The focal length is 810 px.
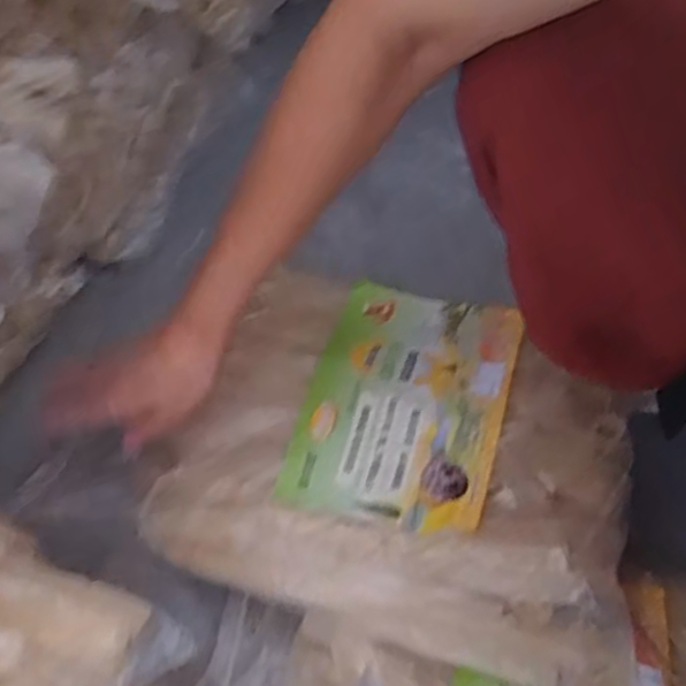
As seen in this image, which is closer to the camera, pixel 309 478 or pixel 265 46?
pixel 309 478

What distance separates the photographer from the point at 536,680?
0.499 metres

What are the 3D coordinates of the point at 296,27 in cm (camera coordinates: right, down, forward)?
(-4.7, -31.5, 81.1)

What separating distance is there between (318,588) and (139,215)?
0.400 metres

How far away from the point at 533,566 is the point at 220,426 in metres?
0.237

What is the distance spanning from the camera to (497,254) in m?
0.822

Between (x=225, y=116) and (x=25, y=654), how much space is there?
0.536 m

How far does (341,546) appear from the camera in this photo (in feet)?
1.739

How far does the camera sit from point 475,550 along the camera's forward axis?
1.671ft

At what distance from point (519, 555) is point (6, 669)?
0.302 meters

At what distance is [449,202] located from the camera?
31.98 inches

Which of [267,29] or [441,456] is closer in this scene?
[441,456]

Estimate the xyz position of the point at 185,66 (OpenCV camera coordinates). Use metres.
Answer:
(-0.141, -0.249, 0.727)

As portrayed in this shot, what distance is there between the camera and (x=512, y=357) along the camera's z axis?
23.77 inches

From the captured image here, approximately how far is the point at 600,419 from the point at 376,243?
30.3 cm

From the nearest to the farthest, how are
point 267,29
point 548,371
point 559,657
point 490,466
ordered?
point 559,657
point 490,466
point 548,371
point 267,29

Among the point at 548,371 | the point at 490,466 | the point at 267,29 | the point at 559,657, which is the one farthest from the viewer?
the point at 267,29

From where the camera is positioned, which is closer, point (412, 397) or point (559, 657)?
point (559, 657)

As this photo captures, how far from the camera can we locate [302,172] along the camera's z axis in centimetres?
44.7

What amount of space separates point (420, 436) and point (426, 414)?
17 millimetres

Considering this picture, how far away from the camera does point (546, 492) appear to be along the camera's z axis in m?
0.544

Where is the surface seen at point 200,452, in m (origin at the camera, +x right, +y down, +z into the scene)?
(-0.103, 0.080, 0.584)

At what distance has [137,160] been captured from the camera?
0.720 m
